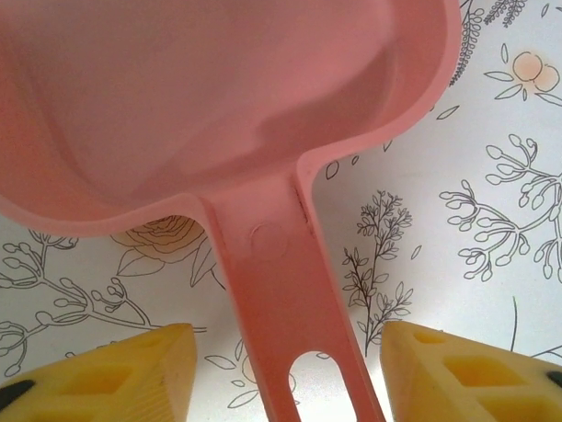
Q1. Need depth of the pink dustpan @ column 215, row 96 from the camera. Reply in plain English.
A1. About 11.9 cm from the camera.

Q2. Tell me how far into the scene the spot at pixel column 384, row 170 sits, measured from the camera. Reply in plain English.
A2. I'd say 12.2 cm.

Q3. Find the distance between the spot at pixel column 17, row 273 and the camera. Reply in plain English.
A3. Depth: 11.8 cm.

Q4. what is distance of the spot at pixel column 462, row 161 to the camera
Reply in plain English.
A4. Close to 12.3 cm.

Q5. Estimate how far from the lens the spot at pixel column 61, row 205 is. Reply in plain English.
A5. The camera is 10.1 cm from the spot at pixel column 61, row 205.

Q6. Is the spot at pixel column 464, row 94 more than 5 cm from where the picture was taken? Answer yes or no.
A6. Yes.

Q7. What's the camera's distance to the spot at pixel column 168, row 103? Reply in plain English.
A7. Its depth is about 11.9 cm.

